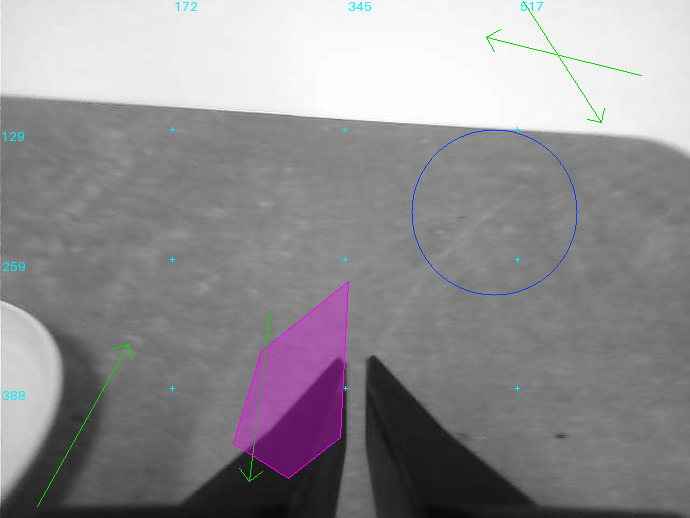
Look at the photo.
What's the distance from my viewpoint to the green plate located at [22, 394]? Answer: 248 mm.
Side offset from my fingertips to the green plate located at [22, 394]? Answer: 170 mm left.
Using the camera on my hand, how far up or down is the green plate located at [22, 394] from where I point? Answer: 83 mm down.
